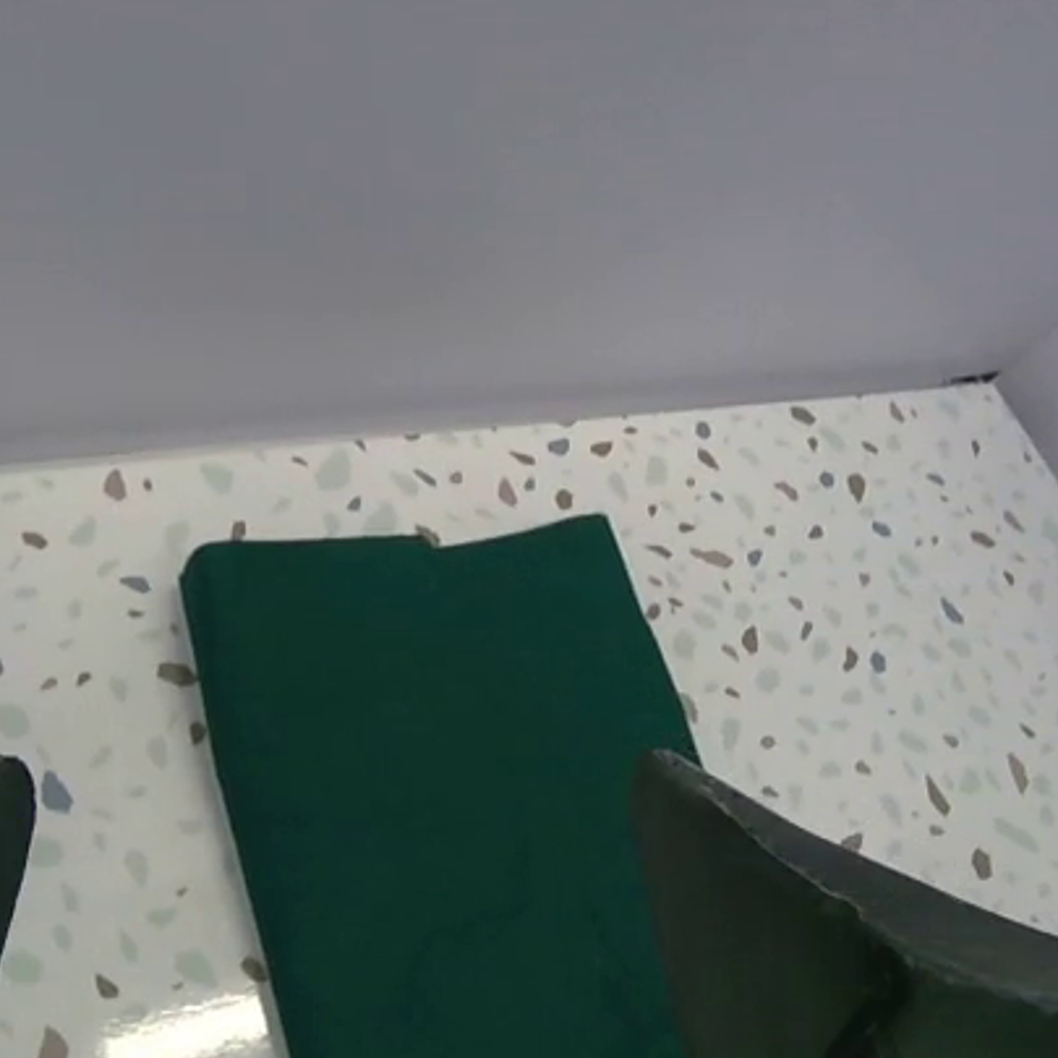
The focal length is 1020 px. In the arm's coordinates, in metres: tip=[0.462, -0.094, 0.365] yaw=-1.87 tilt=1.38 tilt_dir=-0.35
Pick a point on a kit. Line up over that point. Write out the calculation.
Kit: at (437, 826)
Where the gripper would land: (151, 1048)
Error right in the image ≈ 0.131 m
Error up in the image ≈ 0.107 m
Image right, in the arm's axes = (cos(yaw), sin(yaw)) = (cos(-1.87), sin(-1.87)) = (-0.295, -0.956)
Image up, in the arm's axes = (-sin(yaw), cos(yaw)) = (0.956, -0.295)
Move = error right * image right + error up * image up = 0.131 * (-0.295, -0.956) + 0.107 * (0.956, -0.295) = (0.064, -0.157) m
Target = tip + move = (0.462, -0.094) + (0.064, -0.157) = (0.526, -0.251) m
Distance to move = sqrt(0.064^2 + (-0.157)^2) = 0.170 m
Lined up before moving (within 0.02 m)? 0.170 >= 0.02, so no
